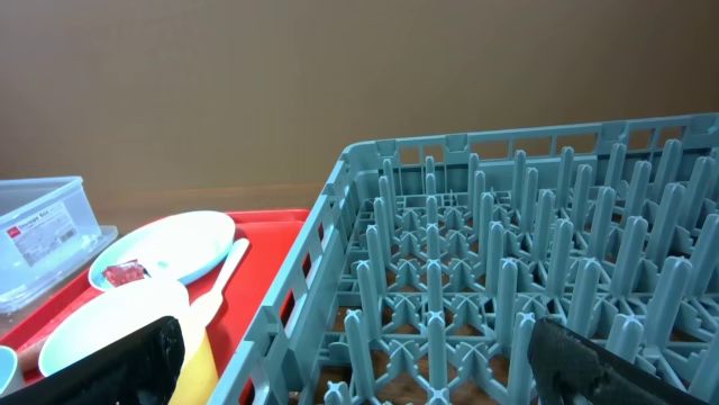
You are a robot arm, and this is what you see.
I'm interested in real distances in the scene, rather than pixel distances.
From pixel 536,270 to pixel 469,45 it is 34.1 centimeters.
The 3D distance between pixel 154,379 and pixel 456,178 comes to 47.6 centimeters.
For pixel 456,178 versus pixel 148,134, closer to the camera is pixel 456,178.
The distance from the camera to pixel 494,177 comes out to 49.0 centimeters.
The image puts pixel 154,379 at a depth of 8.2 centimeters.
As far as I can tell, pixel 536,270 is 36.9 centimeters from the camera.
